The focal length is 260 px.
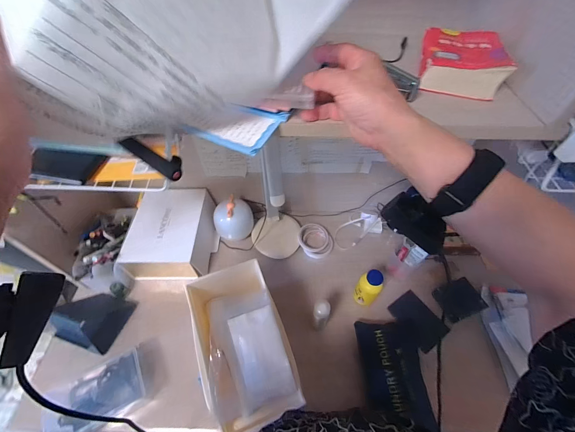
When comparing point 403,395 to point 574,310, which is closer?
point 574,310

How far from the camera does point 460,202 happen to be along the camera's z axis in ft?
0.795

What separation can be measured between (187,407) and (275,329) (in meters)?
0.341

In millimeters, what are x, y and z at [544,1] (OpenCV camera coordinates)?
(312, -259, 321)

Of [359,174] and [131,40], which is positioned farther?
[359,174]

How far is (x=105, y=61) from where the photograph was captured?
0.193 meters

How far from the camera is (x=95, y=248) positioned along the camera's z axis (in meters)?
0.694

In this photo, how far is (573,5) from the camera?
11.43 inches

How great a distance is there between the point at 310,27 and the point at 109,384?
0.722 metres

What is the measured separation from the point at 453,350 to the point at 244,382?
0.588m

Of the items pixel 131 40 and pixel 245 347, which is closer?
pixel 131 40

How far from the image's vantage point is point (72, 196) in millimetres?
664

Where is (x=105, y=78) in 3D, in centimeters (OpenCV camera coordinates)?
(-13.6, -10.3, 19.9)

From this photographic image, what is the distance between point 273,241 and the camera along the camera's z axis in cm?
77.8

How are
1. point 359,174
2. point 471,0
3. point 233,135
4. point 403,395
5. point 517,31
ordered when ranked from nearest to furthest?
point 233,135, point 517,31, point 471,0, point 403,395, point 359,174

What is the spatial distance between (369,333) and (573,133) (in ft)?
1.638

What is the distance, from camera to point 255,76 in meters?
0.251

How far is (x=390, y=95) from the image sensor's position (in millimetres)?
239

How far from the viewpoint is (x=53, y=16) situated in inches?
6.61

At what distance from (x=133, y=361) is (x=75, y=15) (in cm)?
62.1

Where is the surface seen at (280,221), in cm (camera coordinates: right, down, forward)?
(-2.1, 1.5, 80.7)

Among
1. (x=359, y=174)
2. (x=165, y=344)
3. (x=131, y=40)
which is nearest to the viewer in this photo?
(x=131, y=40)

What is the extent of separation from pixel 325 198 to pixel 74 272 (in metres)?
0.699
